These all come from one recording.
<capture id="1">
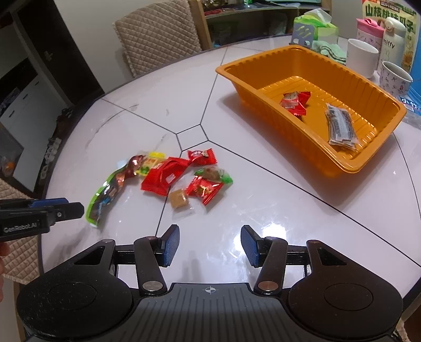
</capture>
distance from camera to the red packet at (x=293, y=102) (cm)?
Approx. 26.8 centimetres.
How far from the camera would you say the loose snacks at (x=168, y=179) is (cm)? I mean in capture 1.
Approx. 26.3 centimetres.
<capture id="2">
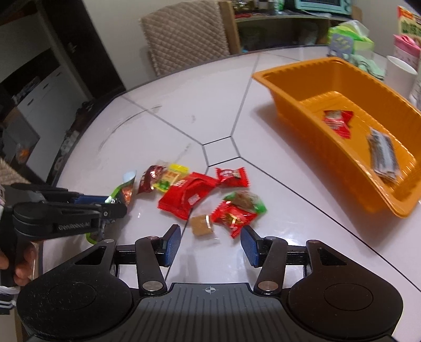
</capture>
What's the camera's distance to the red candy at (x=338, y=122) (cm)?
Approx. 21.9 centimetres.
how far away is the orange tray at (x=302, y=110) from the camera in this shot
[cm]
Approx. 19.5 centimetres.
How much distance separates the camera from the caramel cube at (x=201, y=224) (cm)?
Approx. 20.5 centimetres.
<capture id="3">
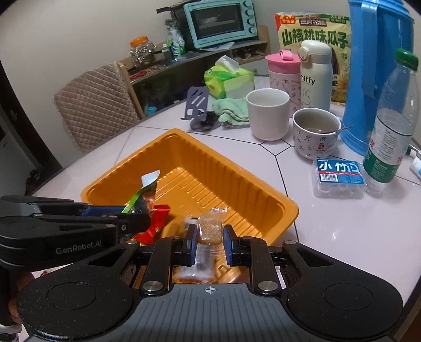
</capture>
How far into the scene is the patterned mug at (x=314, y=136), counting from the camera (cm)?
Approx. 26.9 centimetres.
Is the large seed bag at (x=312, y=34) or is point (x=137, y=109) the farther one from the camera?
Point (x=137, y=109).
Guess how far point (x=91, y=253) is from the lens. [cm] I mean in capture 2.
Approx. 7.2 centimetres.
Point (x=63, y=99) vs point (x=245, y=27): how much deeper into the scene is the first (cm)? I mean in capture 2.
Approx. 93.5 centimetres.
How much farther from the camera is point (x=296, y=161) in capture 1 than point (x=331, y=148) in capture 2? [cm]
6.0 centimetres.
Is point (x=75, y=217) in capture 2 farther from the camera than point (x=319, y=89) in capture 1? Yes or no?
No.
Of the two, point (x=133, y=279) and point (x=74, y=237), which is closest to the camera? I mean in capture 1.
Point (x=133, y=279).
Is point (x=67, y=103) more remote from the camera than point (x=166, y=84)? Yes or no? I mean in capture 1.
Yes.
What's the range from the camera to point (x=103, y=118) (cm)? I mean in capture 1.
Approx. 43.6 centimetres.
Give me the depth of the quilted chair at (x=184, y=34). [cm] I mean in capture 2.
Approx. 84.2 centimetres.
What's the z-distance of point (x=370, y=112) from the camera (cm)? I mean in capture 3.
Approx. 23.7 centimetres.
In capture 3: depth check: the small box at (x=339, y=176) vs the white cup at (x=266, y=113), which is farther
The white cup.
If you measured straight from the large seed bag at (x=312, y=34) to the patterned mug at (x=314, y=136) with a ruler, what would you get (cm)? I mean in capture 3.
Approx. 30.6 centimetres.
